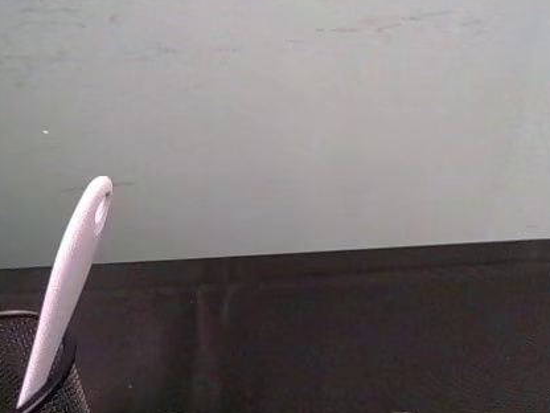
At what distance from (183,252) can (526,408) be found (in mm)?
599

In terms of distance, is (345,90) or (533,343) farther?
(345,90)

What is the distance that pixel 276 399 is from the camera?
325 millimetres

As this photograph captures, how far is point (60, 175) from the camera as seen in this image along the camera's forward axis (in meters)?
0.77

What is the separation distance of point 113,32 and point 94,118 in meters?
0.12

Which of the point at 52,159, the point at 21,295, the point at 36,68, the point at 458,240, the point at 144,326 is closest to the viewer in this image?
the point at 144,326

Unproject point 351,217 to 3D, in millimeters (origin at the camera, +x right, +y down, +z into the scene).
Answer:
(115, 18, 799)

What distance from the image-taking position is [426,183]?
77.2cm

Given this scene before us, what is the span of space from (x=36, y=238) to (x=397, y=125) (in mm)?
582

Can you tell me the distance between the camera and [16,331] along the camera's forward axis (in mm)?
257

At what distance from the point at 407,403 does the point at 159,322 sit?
0.19 metres

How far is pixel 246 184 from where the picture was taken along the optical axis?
774mm

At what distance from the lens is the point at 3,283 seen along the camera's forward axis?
453 millimetres

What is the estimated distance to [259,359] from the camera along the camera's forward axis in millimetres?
356

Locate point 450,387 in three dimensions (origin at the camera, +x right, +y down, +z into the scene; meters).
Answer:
(0.111, 0.114, 0.327)

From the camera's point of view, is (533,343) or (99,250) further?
(99,250)

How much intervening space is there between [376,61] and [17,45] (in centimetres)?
47.1

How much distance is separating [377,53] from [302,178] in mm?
197

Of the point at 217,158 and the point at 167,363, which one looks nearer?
the point at 167,363

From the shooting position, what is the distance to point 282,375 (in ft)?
1.12

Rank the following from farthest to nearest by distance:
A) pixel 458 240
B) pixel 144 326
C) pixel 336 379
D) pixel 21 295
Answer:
pixel 458 240 > pixel 21 295 > pixel 144 326 > pixel 336 379

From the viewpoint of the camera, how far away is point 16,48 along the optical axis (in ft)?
2.25

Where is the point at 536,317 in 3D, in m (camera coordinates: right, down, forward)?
(0.189, 0.080, 0.379)
